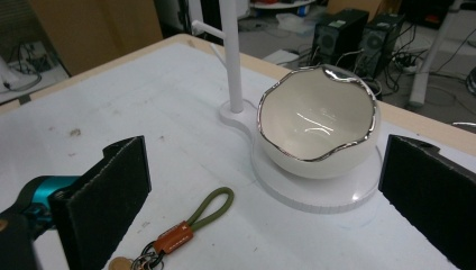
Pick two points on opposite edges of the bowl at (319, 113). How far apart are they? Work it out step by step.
Real span ≈ 12.9 cm
Edges: (318, 66), (318, 178)
Span in pixels = 178 - 66 = 112 px
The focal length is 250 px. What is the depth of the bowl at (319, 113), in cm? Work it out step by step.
Depth = focal length · real span / span in pixels = 250 · 12.9 / 112 = 28.8 cm
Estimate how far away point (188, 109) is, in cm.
43.6
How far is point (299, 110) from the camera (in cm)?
32.5
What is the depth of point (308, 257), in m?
0.240
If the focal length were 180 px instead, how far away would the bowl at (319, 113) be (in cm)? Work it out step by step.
Depth = focal length · real span / span in pixels = 180 · 12.9 / 112 = 20.7 cm
